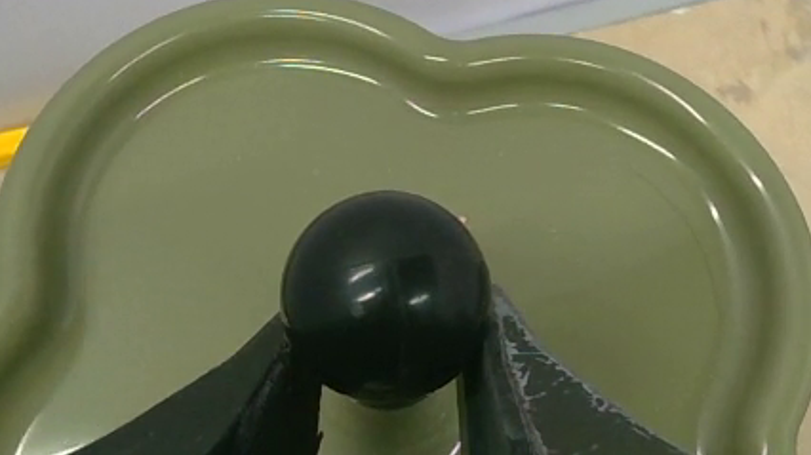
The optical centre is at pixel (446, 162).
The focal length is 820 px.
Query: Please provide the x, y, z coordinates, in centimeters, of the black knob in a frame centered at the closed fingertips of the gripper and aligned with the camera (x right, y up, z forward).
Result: (0.0, 1.0, -3.9)
